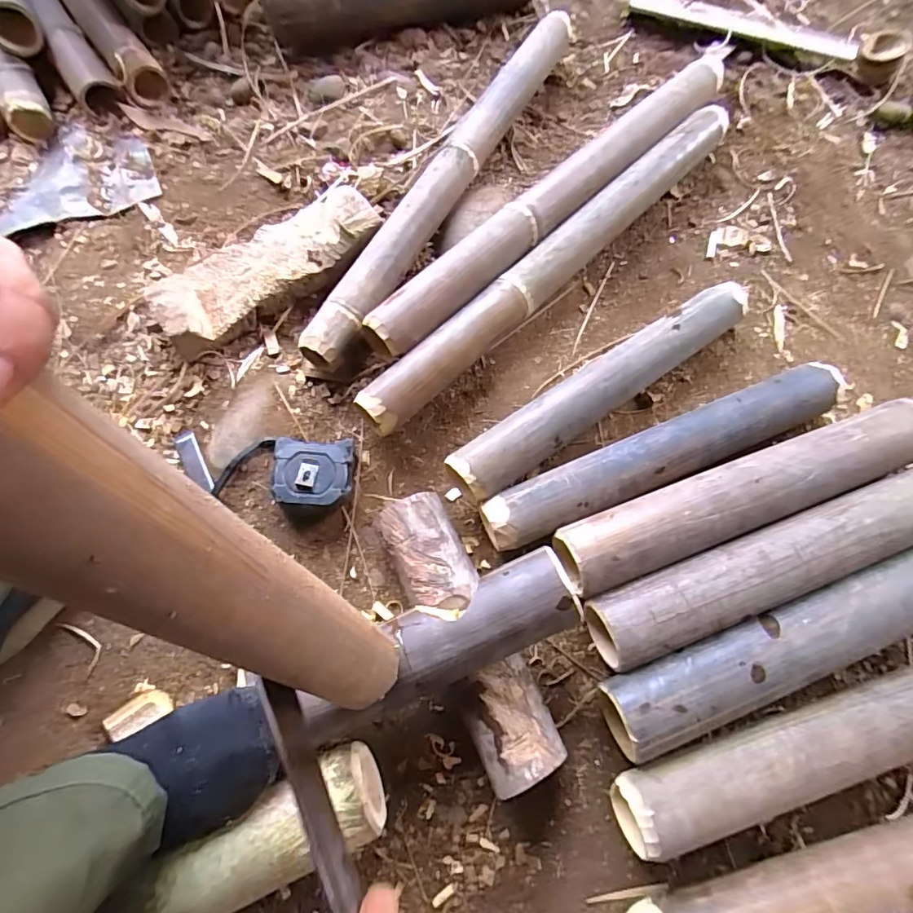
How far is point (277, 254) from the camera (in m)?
0.587
